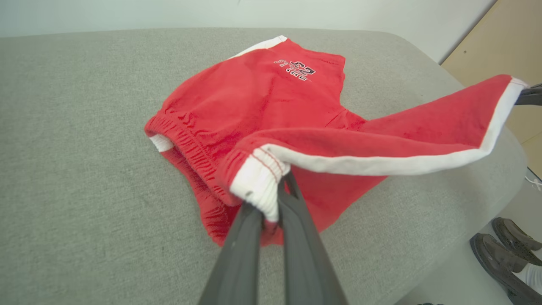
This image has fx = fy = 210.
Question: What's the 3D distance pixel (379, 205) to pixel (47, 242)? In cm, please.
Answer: around 28.9 cm

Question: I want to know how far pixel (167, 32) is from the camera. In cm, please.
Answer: around 31.5 cm

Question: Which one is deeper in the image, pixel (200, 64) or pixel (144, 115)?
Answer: pixel (200, 64)

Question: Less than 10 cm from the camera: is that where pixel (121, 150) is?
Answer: no

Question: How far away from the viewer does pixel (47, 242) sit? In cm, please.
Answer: around 13.4 cm

